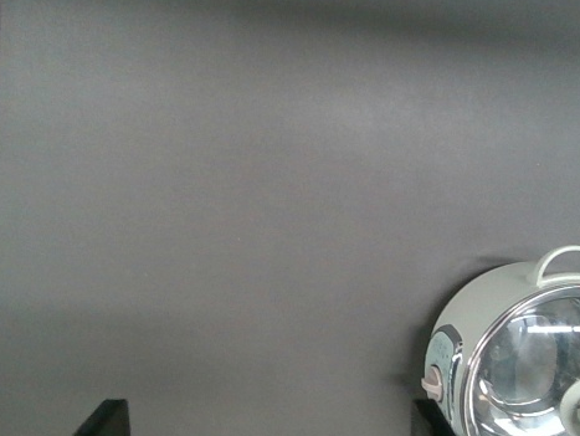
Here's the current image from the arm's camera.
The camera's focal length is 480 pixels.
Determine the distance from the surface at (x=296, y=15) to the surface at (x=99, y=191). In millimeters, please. 318 millimetres
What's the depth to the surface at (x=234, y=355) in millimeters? 609 millimetres
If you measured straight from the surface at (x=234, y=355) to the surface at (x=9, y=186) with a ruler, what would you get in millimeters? 348 millimetres
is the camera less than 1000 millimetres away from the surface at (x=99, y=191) yes
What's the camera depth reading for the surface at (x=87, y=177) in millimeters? 592 millimetres
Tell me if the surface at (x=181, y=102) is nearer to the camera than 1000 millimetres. yes
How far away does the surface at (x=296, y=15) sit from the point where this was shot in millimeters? 583 millimetres
